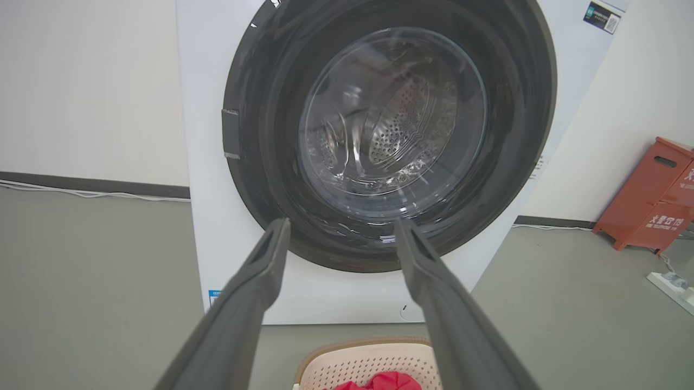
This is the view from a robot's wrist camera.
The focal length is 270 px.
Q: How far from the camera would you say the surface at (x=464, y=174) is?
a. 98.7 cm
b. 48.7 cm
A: b.
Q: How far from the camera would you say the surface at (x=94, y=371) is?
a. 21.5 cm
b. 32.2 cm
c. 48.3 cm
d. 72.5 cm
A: c.
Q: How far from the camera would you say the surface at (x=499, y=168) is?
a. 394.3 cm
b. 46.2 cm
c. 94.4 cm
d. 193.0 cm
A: b.
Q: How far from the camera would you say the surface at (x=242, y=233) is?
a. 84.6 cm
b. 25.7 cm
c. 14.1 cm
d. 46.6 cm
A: d.
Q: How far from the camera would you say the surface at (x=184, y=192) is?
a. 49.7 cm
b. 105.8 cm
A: b.
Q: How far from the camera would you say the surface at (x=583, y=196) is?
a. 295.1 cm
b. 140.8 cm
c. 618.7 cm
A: b.
